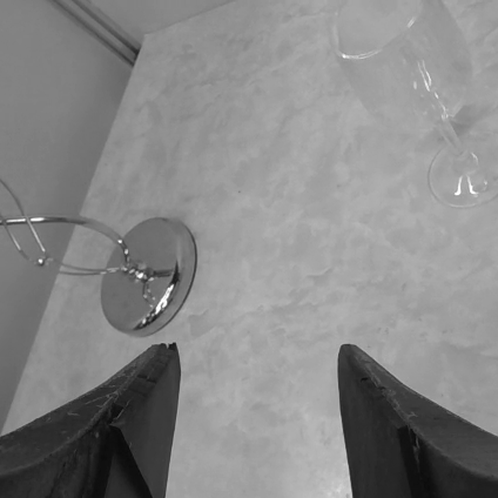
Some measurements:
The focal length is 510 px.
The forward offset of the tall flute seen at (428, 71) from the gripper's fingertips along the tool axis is 20 cm.
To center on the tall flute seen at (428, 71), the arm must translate right.
